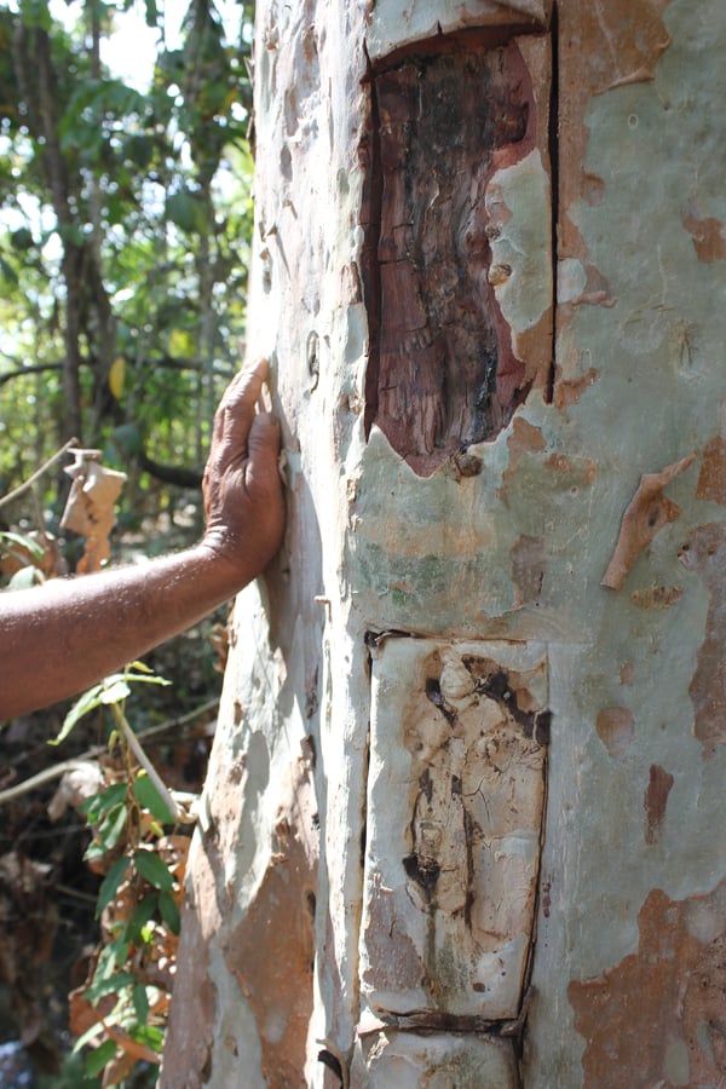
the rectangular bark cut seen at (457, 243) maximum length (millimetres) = 288
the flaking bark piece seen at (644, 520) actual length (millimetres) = 101
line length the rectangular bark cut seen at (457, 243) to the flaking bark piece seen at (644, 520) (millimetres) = 223
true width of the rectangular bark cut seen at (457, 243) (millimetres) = 122
